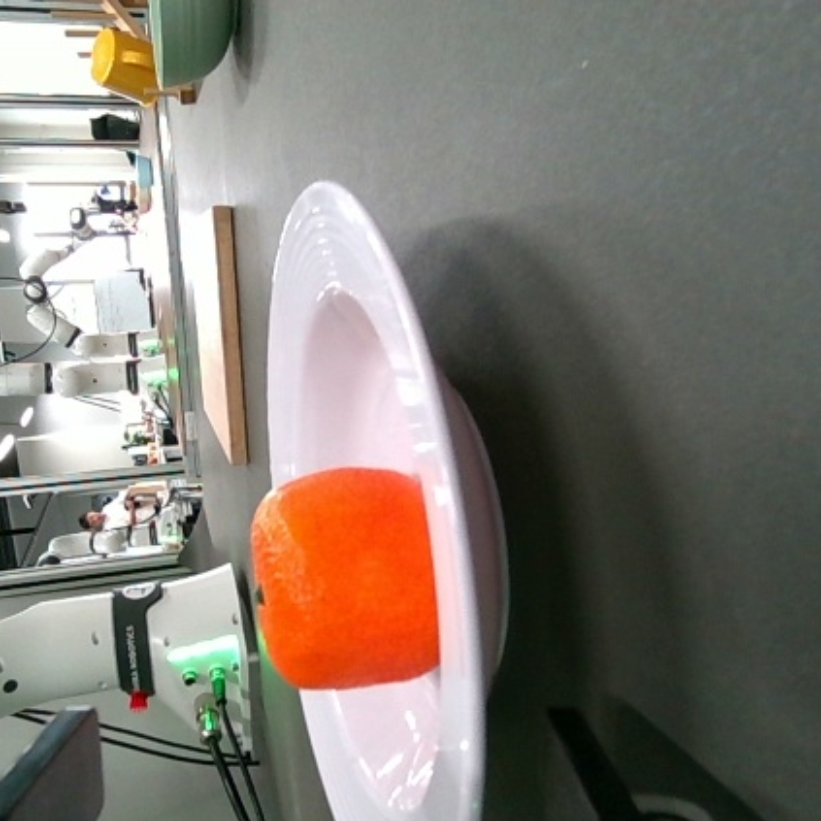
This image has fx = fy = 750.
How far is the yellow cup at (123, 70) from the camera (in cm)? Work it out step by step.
Real span ≈ 6.4 cm
Opposite edges: (115, 92), (136, 40)
Apparent span = sqrt((136 - 115)^2 + (92 - 40)^2) = 56 px
Depth = focal length * real span / apparent span = 750 * 6.4 / 56 = 85.7 cm
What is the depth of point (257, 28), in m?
0.475
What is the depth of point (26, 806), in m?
0.118
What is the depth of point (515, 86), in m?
0.173
